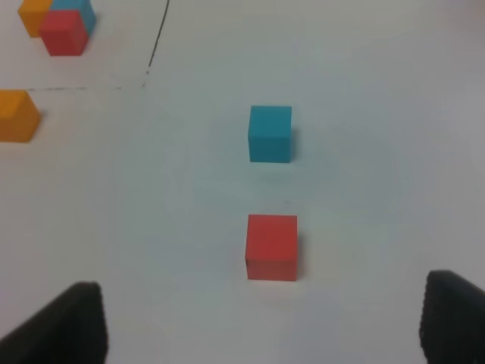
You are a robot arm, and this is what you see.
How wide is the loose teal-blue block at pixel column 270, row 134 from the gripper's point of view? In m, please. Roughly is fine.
roughly 0.04 m

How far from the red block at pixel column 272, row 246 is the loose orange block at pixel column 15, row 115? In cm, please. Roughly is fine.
30 cm or so.

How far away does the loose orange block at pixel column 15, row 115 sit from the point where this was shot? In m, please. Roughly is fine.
About 0.47 m from the camera.

